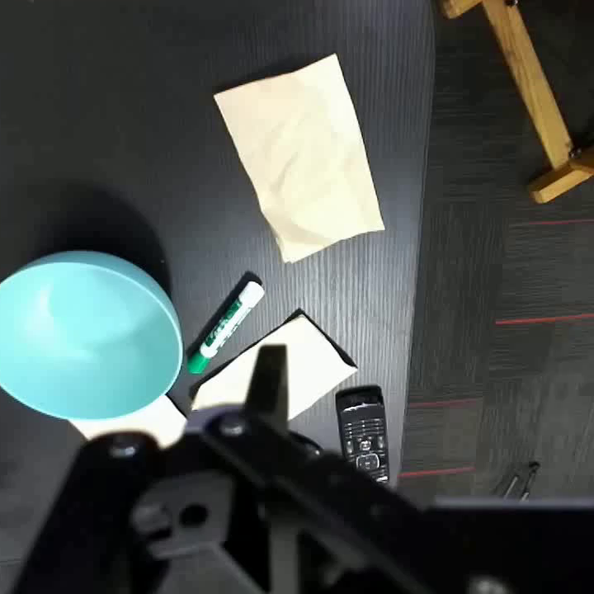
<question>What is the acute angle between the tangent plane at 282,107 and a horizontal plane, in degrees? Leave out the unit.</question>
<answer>0</answer>
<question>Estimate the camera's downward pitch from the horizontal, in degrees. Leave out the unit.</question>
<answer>58</answer>
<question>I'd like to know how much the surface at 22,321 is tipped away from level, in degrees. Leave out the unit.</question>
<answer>67</answer>
